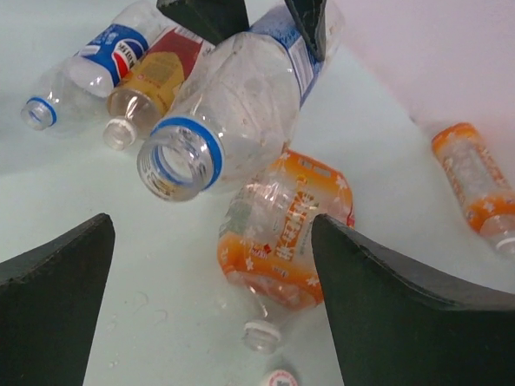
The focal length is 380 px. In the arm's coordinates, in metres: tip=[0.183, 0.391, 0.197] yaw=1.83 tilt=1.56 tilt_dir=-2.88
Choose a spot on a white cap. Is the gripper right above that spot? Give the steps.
White cap: pixel (121, 132)
Going straight down, the gripper lands at: (137, 346)
Gap right in the picture ~ -0.046 m
Gap up in the picture ~ 0.182 m
Picture right, in the arm's axes = (cos(yaw), sin(yaw)) = (cos(1.83), sin(1.83)) = (-0.256, 0.967)
Picture up, in the arm's axes = (-sin(yaw), cos(yaw)) = (-0.967, -0.256)
Move = gap right * picture right + gap up * picture up = -0.046 * (-0.256, 0.967) + 0.182 * (-0.967, -0.256) = (-0.164, -0.091) m
New position = tip + move = (0.183, 0.391) + (-0.164, -0.091) = (0.019, 0.300) m
Length of the move = sqrt((-0.164)**2 + (-0.091)**2) = 0.188 m
Lined up (within 0.02 m)? 0.188 >= 0.02, so no
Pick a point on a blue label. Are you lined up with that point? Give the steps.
Blue label: pixel (115, 49)
Going straight down, the gripper lands at: (137, 346)
Gap right in the picture ~ -0.070 m
Gap up in the picture ~ 0.283 m
Picture right, in the arm's axes = (cos(yaw), sin(yaw)) = (cos(1.83), sin(1.83)) = (-0.256, 0.967)
Picture up, in the arm's axes = (-sin(yaw), cos(yaw)) = (-0.967, -0.256)
Move = gap right * picture right + gap up * picture up = -0.070 * (-0.256, 0.967) + 0.283 * (-0.967, -0.256) = (-0.256, -0.140) m
New position = tip + move = (0.183, 0.391) + (-0.256, -0.140) = (-0.073, 0.251) m
Length of the move = sqrt((-0.256)**2 + (-0.140)**2) = 0.292 m
Lined up (within 0.02 m)? 0.292 >= 0.02, so no
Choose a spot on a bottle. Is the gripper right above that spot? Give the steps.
Bottle: pixel (300, 190)
Going straight down, the gripper lands at: (137, 346)
Gap right in the picture ~ 0.130 m
Gap up in the picture ~ 0.138 m
Picture right, in the arm's axes = (cos(yaw), sin(yaw)) = (cos(1.83), sin(1.83)) = (-0.256, 0.967)
Picture up, in the arm's axes = (-sin(yaw), cos(yaw)) = (-0.967, -0.256)
Move = gap right * picture right + gap up * picture up = 0.130 * (-0.256, 0.967) + 0.138 * (-0.967, -0.256) = (-0.167, 0.090) m
New position = tip + move = (0.183, 0.391) + (-0.167, 0.090) = (0.016, 0.481) m
Length of the move = sqrt((-0.167)**2 + 0.090**2) = 0.190 m
Lined up (within 0.02 m)? 0.190 >= 0.02, so no
